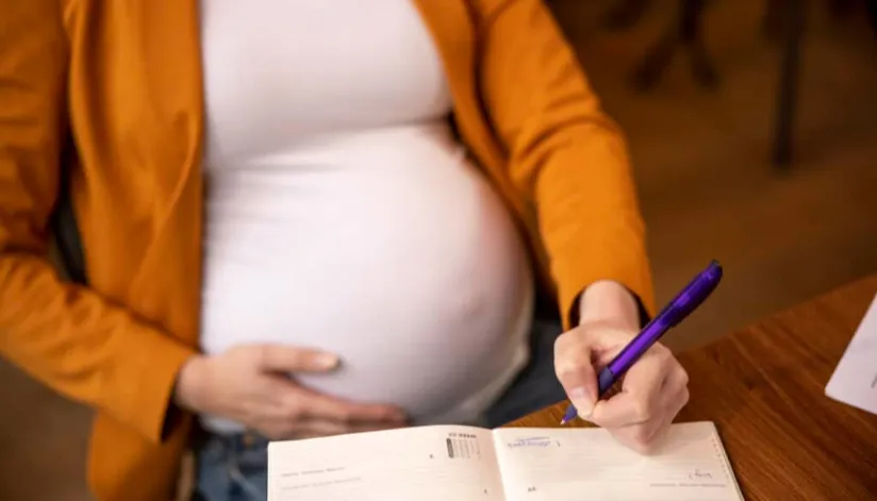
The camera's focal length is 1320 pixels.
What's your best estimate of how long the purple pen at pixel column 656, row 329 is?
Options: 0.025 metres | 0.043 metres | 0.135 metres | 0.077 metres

0.135 metres

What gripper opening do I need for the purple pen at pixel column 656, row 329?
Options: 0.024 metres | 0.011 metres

0.011 metres

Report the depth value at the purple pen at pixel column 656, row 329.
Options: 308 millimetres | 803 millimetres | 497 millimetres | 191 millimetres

803 millimetres

